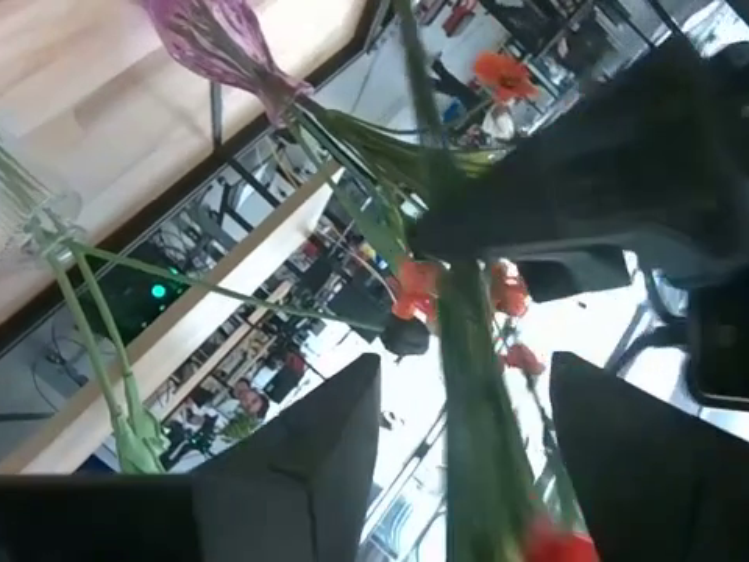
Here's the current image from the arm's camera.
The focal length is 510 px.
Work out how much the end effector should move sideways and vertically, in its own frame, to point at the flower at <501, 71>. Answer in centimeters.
Move the gripper 3.1 cm to the right and 6.6 cm up.
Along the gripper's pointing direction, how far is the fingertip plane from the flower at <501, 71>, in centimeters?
That'd be 17.8 cm.
